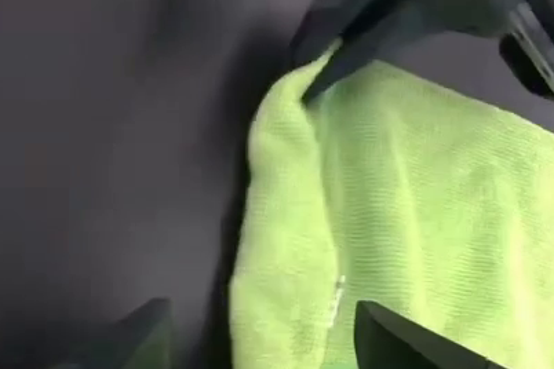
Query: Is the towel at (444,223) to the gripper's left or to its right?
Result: right
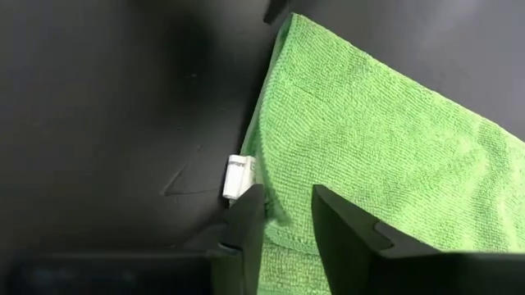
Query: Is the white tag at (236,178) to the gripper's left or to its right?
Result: left
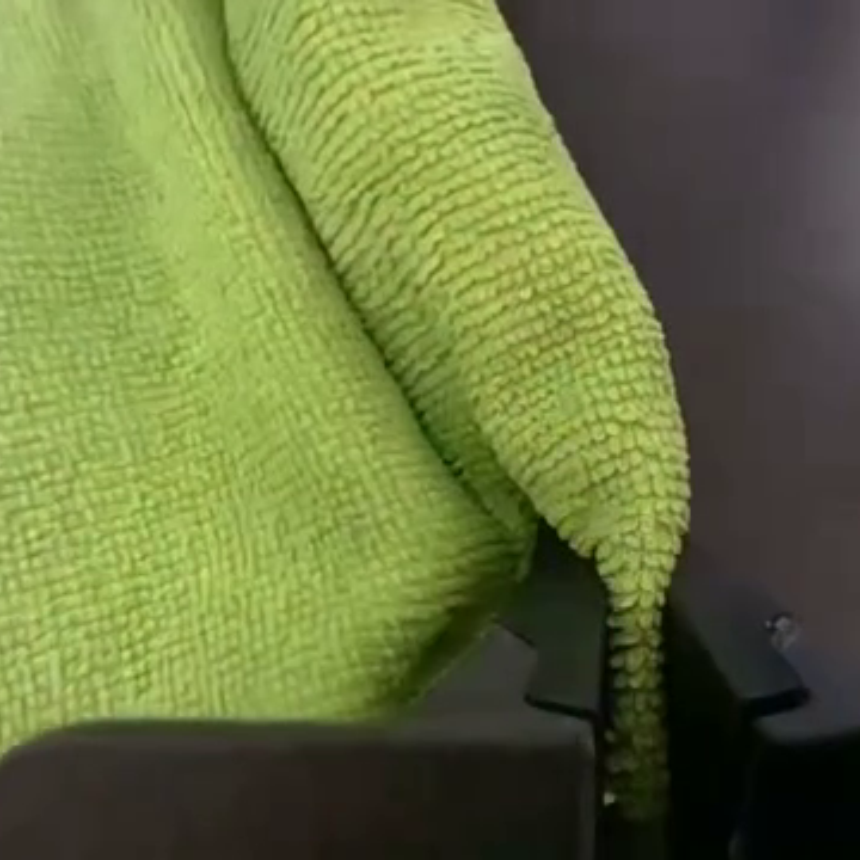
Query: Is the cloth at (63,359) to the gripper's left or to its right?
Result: left
